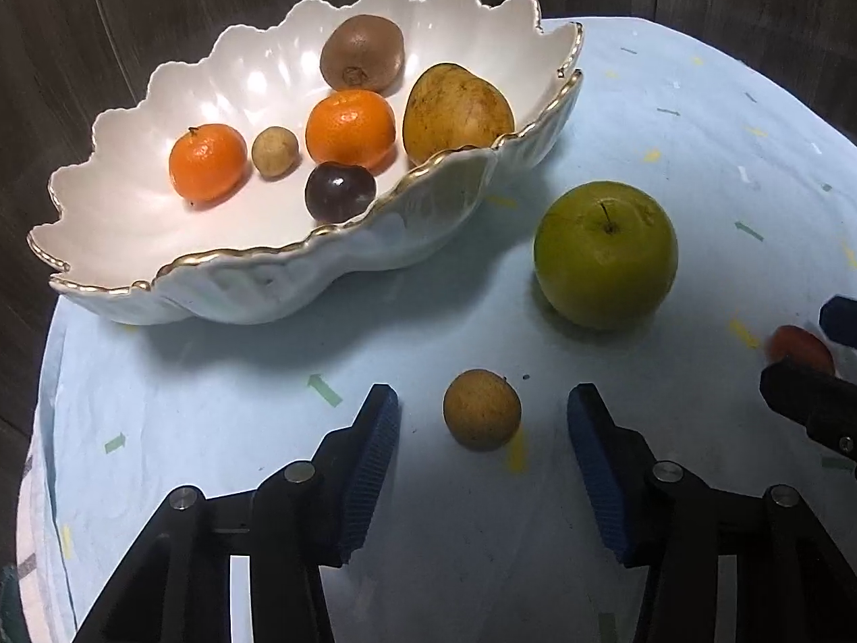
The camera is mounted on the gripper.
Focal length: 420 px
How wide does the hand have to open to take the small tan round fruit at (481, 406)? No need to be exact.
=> The small tan round fruit at (481, 406) is roughly 2 centimeters across.
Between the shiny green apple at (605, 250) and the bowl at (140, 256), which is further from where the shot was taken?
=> Comparing the bowl at (140, 256) with the shiny green apple at (605, 250), the object at greater depth is the bowl.
